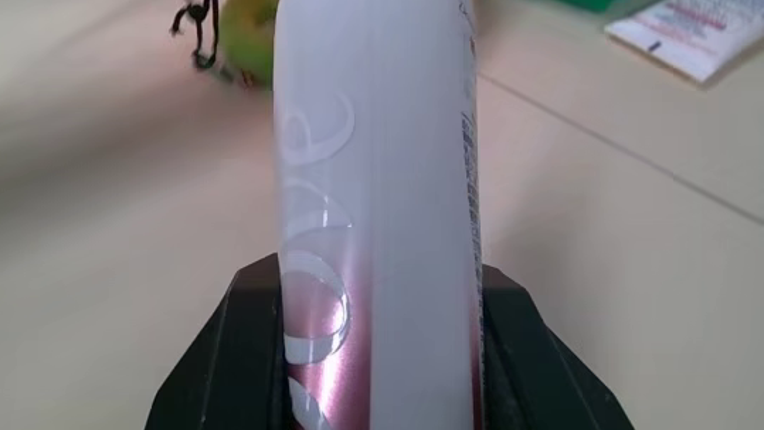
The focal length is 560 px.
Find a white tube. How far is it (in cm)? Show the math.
Location: (374, 43)
Edge pixels: (281, 229), (471, 225)
Size in pixels = √((471 − 281)² + (229 − 225)²) = 190 px
Real size ≈ 2.4 cm
Depth = focal length × real size / size in pixels = 560 × 2.4 / 190 = 7.1 cm
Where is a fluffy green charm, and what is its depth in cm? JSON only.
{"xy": [248, 10], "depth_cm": 26.0}
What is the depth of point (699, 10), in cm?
31.3
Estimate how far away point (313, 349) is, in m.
0.065
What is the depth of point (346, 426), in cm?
6.1
